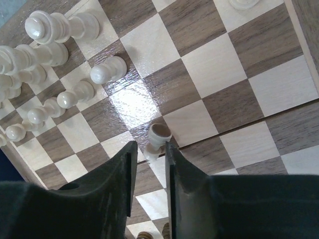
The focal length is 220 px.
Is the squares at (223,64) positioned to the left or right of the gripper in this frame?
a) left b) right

b)

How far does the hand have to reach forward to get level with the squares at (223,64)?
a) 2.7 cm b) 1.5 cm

a)

